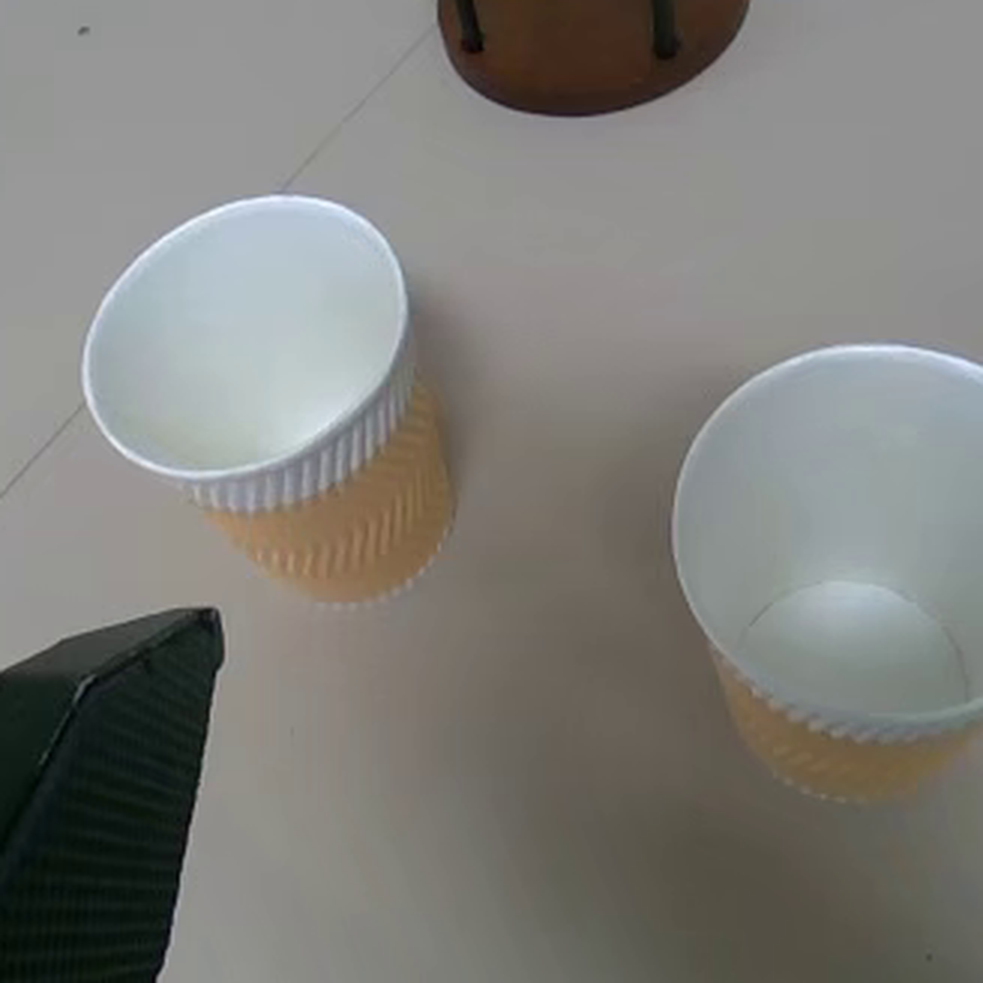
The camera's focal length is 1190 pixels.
| the cup near x=250, y=373 measured width | 0.07 m. |
| length of the cup near x=250, y=373 | 0.10 m. |
